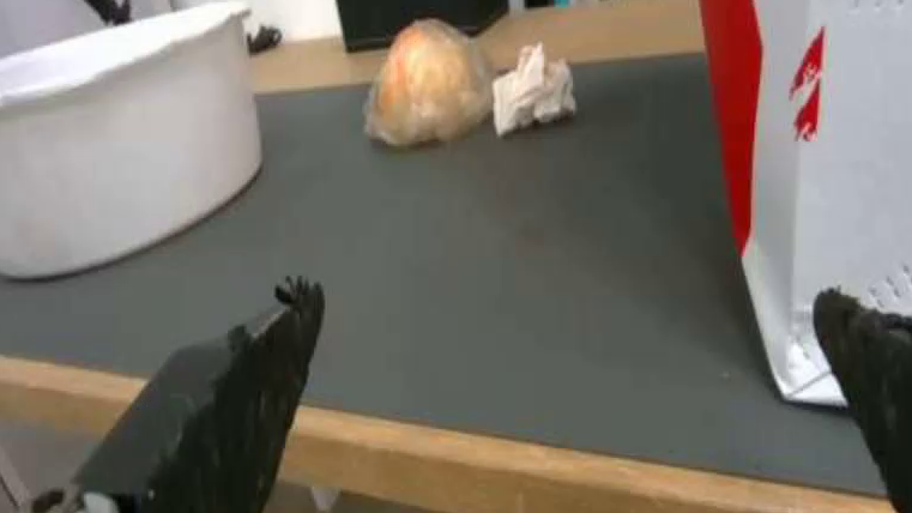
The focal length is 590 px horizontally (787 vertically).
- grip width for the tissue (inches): 2.3
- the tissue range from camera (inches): 16.4
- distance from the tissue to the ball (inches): 3.0
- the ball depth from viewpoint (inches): 16.8
